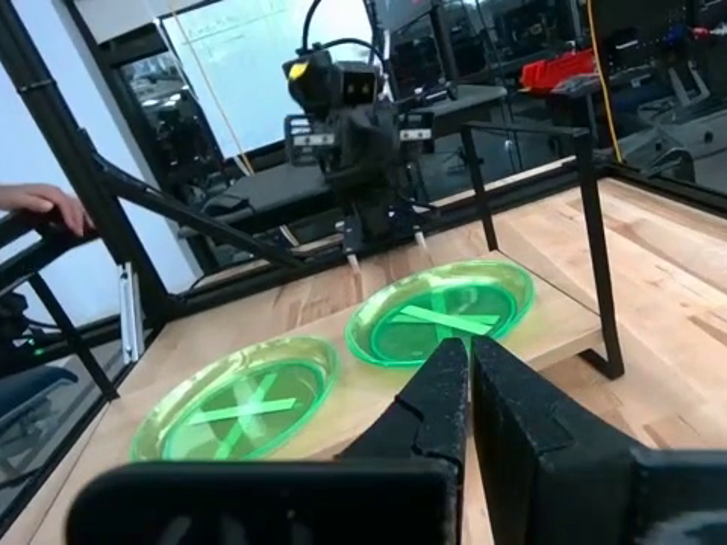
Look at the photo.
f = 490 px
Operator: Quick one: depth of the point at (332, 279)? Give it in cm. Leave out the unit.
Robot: 73.0
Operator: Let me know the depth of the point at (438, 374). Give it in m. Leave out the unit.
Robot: 0.083
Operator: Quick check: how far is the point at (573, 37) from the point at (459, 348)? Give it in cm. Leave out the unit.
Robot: 354.3
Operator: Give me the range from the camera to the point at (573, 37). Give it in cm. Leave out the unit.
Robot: 300.6
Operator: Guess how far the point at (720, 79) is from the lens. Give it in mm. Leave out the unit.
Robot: 3045
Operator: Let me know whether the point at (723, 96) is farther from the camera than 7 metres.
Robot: no
